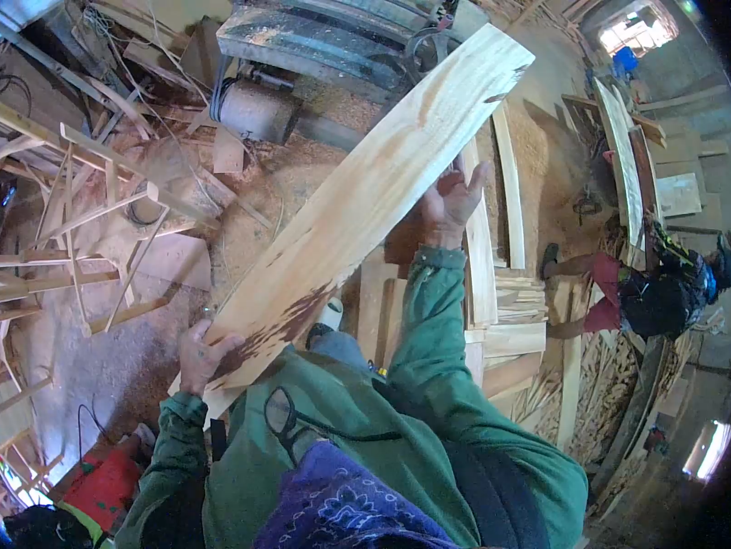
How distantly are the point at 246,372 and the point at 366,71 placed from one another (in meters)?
0.742

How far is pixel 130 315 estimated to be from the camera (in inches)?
30.84

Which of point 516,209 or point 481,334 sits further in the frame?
point 516,209

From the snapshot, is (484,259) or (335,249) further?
(484,259)

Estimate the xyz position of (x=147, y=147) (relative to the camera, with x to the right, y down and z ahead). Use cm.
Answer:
(-111.1, -65.4, 101.1)

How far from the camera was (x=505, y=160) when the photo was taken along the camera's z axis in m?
1.473

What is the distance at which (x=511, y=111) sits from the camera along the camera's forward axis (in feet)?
4.860

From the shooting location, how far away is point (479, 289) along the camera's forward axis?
1.051 metres

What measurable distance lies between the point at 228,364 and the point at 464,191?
491mm

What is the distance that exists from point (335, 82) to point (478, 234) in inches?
30.72

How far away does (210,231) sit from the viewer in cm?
117.7

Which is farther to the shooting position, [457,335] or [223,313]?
[223,313]

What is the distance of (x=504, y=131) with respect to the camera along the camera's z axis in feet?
4.857

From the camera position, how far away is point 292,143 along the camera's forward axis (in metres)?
1.228

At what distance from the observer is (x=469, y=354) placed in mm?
1091

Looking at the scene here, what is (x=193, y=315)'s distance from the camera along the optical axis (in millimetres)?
1118

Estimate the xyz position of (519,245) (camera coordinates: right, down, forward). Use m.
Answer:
(0.891, -0.156, 1.443)

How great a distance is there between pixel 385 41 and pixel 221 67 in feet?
1.919

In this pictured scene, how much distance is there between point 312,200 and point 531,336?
50.66 inches

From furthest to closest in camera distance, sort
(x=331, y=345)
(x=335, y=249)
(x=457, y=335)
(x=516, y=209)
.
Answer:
(x=516, y=209) → (x=331, y=345) → (x=335, y=249) → (x=457, y=335)

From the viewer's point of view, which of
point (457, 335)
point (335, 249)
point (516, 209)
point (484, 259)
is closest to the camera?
point (457, 335)

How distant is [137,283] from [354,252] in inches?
51.33

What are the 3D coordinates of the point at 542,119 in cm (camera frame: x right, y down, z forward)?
(133.8, -110.4, 153.1)
